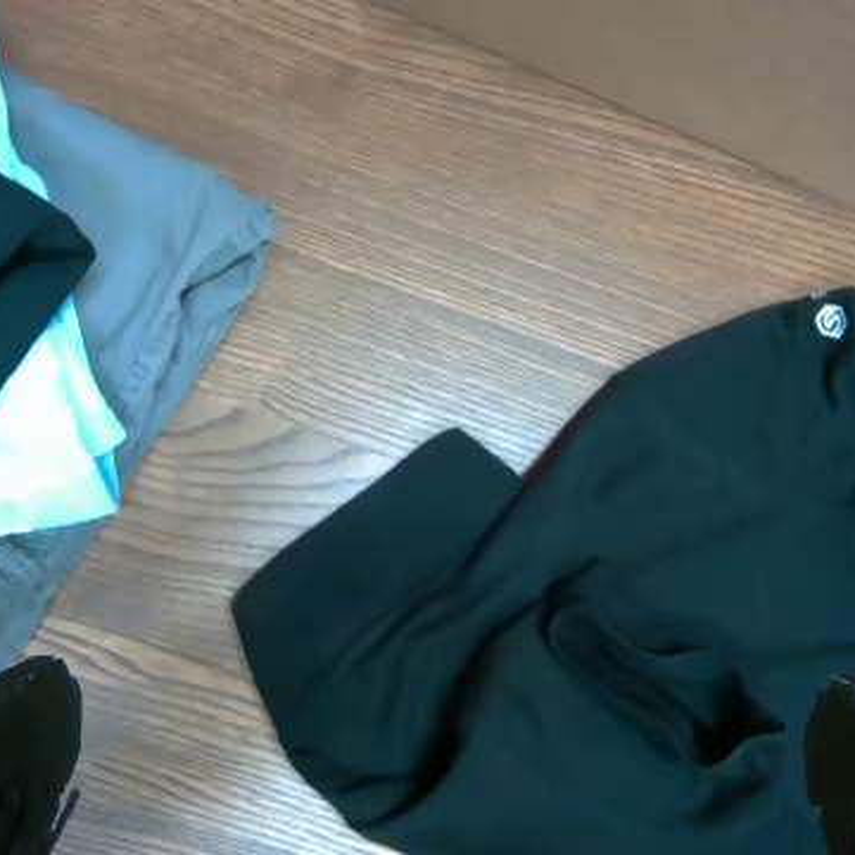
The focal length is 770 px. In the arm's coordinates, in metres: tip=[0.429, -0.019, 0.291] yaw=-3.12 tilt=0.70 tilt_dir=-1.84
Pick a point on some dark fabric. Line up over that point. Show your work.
Dark fabric: at (549, 644)
Where the gripper would land: (303, 620)
Offset right in the picture ≈ 0.122 m
Offset up in the picture ≈ -0.012 m
Picture right, in the arm's axes = (cos(yaw), sin(yaw)) = (cos(-3.12), sin(-3.12)) = (-1.000, -0.022)
Picture up, in the arm's axes = (-sin(yaw), cos(yaw)) = (0.022, -1.000)
Move = offset right · picture right + offset up · picture up = 0.122 · (-1.000, -0.022) + (-0.012) · (0.022, -1.000) = (-0.122, 0.009) m
New position = tip + move = (0.429, -0.019) + (-0.122, 0.009) = (0.307, -0.010) m
Length of the move = √((-0.122)² + 0.009²) = 0.122 m
Lined up before the move (within 0.02 m)? 0.122 ≥ 0.02, so no
